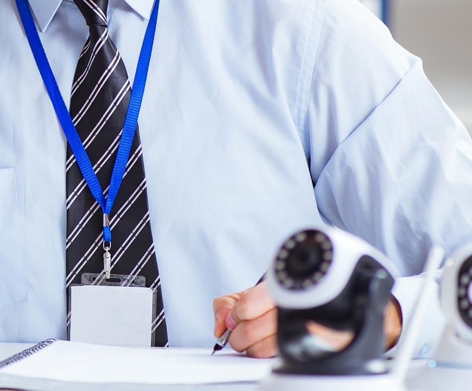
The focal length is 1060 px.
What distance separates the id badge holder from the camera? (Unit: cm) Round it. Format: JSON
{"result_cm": 107}
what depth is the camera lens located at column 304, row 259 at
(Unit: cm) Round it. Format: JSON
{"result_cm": 61}
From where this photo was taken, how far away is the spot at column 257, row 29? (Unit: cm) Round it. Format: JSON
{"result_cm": 116}
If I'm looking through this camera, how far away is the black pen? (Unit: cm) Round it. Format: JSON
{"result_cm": 87}
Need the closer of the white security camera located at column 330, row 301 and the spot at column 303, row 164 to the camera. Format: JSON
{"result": "white security camera located at column 330, row 301"}
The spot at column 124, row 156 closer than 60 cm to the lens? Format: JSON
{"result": false}
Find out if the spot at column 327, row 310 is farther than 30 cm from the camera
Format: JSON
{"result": true}
